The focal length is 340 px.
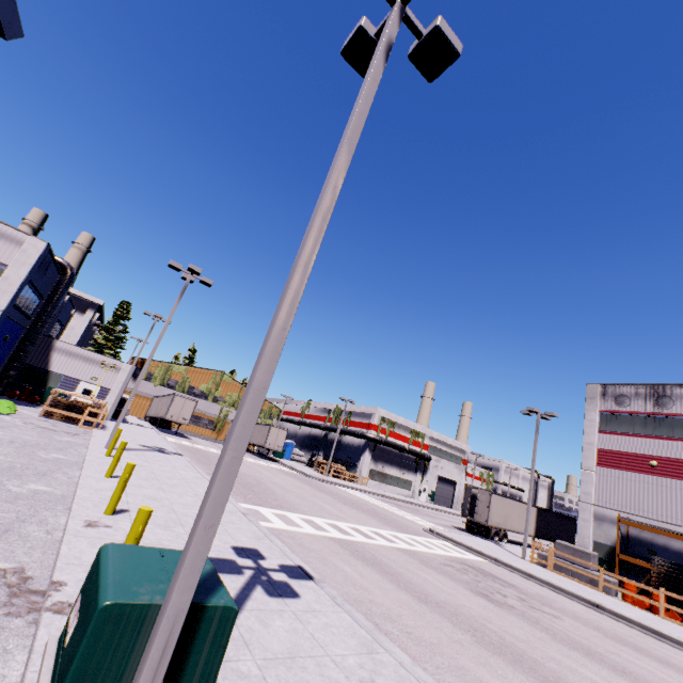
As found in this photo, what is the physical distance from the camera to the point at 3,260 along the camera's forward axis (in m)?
20.8

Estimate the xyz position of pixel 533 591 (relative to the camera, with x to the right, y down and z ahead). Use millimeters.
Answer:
(8462, 11055, 15086)

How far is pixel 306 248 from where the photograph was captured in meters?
4.00

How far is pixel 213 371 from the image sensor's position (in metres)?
54.7

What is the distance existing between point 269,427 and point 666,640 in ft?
121

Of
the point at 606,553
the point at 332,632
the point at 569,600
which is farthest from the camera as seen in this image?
the point at 606,553

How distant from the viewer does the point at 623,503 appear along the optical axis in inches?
1011

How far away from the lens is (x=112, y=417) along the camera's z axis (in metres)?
32.3

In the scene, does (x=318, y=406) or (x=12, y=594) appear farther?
(x=318, y=406)

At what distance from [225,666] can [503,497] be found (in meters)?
32.2

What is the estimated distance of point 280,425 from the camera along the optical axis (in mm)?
73688

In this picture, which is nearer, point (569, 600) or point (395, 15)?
point (395, 15)

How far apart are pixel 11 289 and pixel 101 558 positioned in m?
24.9

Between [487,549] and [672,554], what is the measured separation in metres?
12.7

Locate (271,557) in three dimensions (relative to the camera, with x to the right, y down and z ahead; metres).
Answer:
(-1.75, 5.42, 8.57)

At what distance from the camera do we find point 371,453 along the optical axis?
160ft

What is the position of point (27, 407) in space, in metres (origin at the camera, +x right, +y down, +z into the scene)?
(-21.43, 4.47, 23.28)

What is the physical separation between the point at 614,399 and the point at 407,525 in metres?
20.7

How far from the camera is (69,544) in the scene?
6113 mm

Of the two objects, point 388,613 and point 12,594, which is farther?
point 388,613

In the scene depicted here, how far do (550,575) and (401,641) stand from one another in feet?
57.5

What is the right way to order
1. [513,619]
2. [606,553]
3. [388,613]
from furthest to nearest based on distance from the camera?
[606,553], [513,619], [388,613]

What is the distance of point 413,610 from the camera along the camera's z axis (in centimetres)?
870
